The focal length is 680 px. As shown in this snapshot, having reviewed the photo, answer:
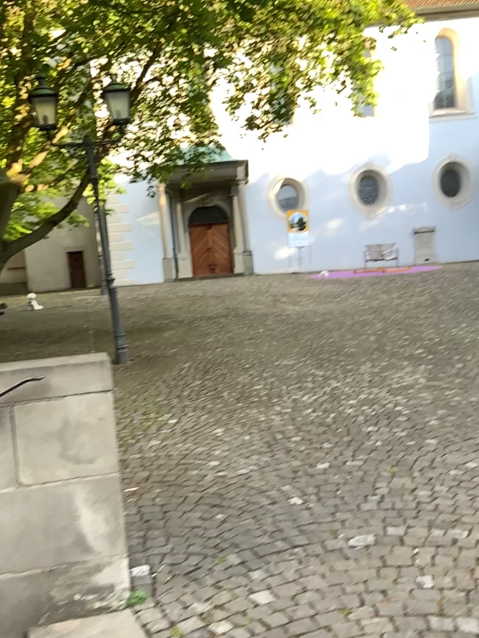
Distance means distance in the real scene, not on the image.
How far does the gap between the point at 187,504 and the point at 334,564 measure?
3.49 feet

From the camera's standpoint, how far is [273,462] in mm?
4047

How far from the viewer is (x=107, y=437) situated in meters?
2.54

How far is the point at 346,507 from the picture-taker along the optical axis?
3.24 m

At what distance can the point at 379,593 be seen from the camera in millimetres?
2388

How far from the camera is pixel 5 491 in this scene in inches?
96.1

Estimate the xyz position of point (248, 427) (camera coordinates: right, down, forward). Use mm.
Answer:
(63, 786, 4893)

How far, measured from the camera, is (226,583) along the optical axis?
8.43ft

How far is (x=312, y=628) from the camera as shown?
219cm

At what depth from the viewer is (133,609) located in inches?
96.0

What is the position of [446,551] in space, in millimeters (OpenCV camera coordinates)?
(811, 918, 2657)

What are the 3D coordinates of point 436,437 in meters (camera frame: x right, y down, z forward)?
(1.24, 0.75, 4.26)

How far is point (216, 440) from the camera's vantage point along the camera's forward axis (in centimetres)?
464
